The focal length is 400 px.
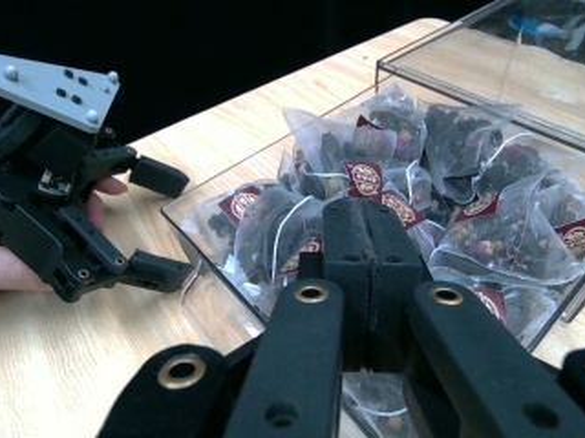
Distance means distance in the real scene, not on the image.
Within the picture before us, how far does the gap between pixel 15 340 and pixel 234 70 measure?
3.492 ft

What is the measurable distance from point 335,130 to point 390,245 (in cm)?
10.6

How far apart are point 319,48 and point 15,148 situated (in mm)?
1261

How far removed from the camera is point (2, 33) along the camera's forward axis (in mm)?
833

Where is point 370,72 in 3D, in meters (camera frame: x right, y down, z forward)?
(0.088, -0.166, 0.443)

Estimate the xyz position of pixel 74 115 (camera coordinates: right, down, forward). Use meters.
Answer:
(-0.105, -0.050, 0.200)

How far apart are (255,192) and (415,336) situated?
0.126 m

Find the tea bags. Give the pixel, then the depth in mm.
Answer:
(446, 196), 190 mm

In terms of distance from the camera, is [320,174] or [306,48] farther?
[306,48]

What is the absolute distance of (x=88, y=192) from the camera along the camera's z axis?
0.298 meters

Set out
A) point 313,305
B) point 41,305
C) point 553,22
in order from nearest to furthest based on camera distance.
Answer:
point 313,305 → point 41,305 → point 553,22

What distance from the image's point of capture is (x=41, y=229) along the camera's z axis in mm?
212

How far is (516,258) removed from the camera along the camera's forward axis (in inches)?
5.69

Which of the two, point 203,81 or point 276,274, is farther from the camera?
point 203,81

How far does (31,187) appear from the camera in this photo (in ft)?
0.732

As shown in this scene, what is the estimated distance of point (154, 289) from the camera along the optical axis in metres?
0.251

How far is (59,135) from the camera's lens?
0.689 feet

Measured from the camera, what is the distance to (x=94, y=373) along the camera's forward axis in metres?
0.234
